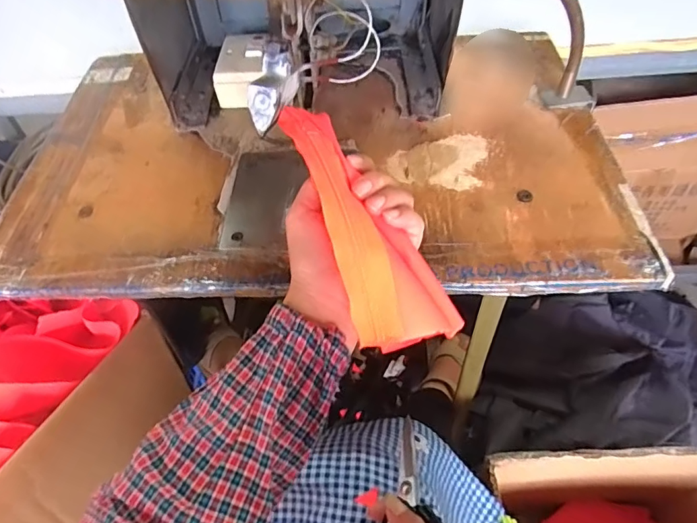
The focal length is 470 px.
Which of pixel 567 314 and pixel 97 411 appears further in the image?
pixel 567 314

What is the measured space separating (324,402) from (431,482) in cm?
25.4

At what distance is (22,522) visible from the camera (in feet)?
1.25

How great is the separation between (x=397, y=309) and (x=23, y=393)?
1.197 ft

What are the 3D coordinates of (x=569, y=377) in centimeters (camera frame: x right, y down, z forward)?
(48.2, 25.4, 106.3)

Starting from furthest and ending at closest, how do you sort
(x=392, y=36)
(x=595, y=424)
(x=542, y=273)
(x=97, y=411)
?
1. (x=595, y=424)
2. (x=392, y=36)
3. (x=97, y=411)
4. (x=542, y=273)

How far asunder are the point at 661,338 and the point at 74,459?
1.20m

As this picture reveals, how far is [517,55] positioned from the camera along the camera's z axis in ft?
1.90

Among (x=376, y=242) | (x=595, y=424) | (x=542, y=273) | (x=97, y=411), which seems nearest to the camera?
(x=376, y=242)

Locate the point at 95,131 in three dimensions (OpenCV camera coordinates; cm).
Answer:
(-29.2, -15.0, 52.8)

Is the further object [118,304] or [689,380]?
[689,380]

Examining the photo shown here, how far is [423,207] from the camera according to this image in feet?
1.46

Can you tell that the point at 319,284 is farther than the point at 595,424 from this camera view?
No

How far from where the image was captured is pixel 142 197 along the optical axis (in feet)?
1.52

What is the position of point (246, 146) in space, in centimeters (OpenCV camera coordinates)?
(-11.0, -12.2, 49.8)

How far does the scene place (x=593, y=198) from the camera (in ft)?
1.46

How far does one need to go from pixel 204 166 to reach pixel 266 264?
15.3 centimetres

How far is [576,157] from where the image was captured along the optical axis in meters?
0.48

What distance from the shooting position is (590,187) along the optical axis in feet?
1.48

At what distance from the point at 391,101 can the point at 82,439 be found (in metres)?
0.47

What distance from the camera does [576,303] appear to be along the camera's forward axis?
1174mm

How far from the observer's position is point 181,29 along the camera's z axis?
539 millimetres

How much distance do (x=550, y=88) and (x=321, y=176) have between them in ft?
1.22
